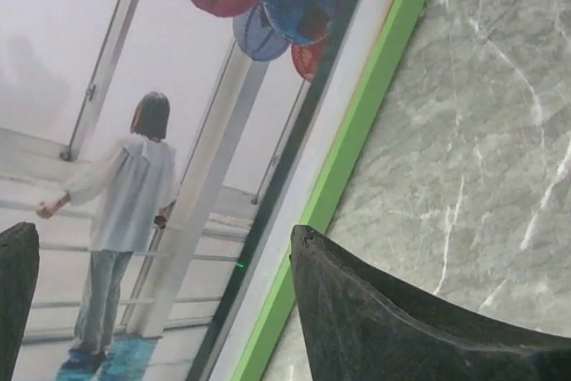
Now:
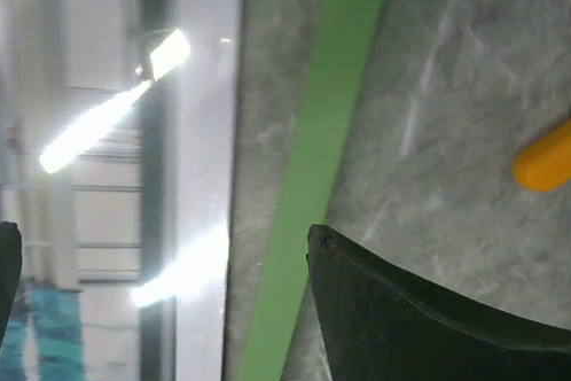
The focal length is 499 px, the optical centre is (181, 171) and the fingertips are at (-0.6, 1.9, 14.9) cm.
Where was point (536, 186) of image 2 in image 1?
out of view
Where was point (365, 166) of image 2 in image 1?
[493, 251]
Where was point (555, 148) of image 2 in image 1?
out of view
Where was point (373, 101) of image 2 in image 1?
[505, 208]
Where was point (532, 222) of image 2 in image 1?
out of view
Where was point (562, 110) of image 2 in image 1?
out of view
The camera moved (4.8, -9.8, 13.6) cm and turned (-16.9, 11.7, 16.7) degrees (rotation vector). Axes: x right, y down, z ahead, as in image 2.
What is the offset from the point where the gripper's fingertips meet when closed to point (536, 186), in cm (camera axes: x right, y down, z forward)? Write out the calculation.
Same point in image 1: out of view, so can't triangulate
Depth ≈ 19.2 cm
Right of the camera = (x − centre x) × depth ÷ focal length = (536 − 181) × 19.2 ÷ 499 = 13.7 cm
Down from the camera = (y − centre y) × depth ÷ focal length = (186 − 171) × 19.2 ÷ 499 = 0.6 cm
Offset = (right, down, depth) − fingertips = (13.7, 0.6, 19.2) − (-0.6, 1.9, 14.9) = (14.3, -1.3, 4.3) cm
If I closed now, would that point be between the fingertips? no
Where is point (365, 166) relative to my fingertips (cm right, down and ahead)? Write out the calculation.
Same point in image 1: (493, 251)
Lens distortion: small
Corrected for the turn = (493, 251) rotated by (16.9, -11.7, -16.7) degrees = (359, 32)
Disparity in y = 32 − 166 = -134 px
Pixels from centre = 32 − 171 = -139 px
Depth = (focal length × move down − pixels from centre × move ahead) ÷ disparity = (499 × (-9.8) − (-139) × 13.6) ÷ (-134) = (-4890.2 − (-1890.4)) ÷ (-134) = -2999.8 ÷ (-134) = 22.4 cm
Right of the camera = (x − centre x) × depth ÷ focal length = (365 − 181) × 22.4 ÷ 499 = 8.3 cm
Down from the camera = (y − centre y) × depth ÷ focal length = (166 − 171) × 22.4 ÷ 499 = -0.2 cm
Offset = (right, down, depth) − fingertips = (8.3, -0.2, 22.4) − (-0.6, 1.9, 14.9) = (8.9, -2.1, 7.5) cm
If I closed now, would that point be between the fingertips? no
